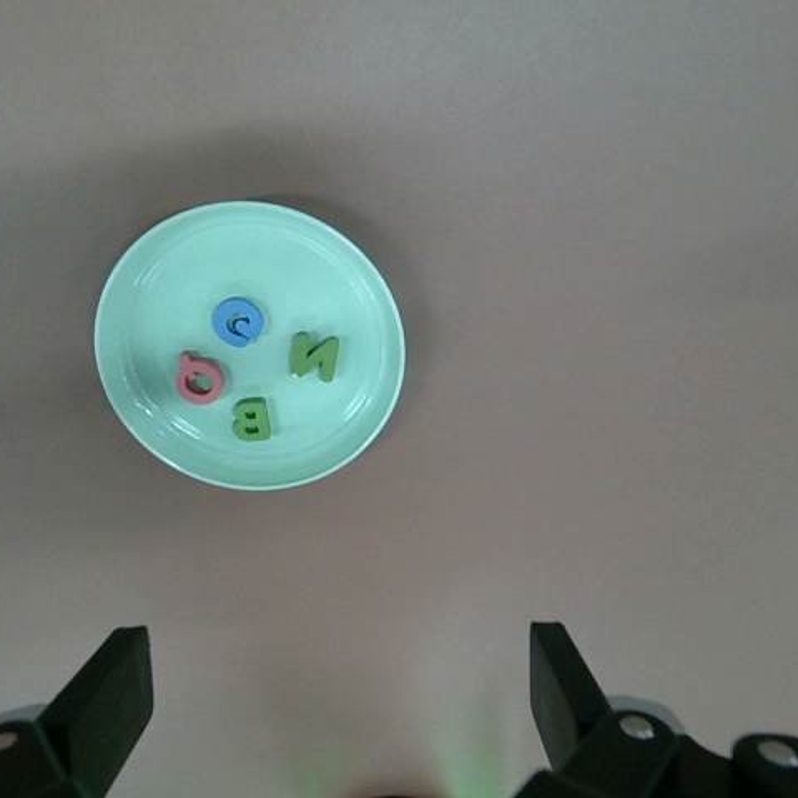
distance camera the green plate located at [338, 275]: 16.3in.
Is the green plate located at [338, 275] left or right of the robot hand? Left.
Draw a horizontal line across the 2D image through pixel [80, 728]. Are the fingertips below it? No.
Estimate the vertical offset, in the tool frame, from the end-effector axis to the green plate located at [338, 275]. Up by 4.4in.
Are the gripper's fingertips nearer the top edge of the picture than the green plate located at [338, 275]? No.
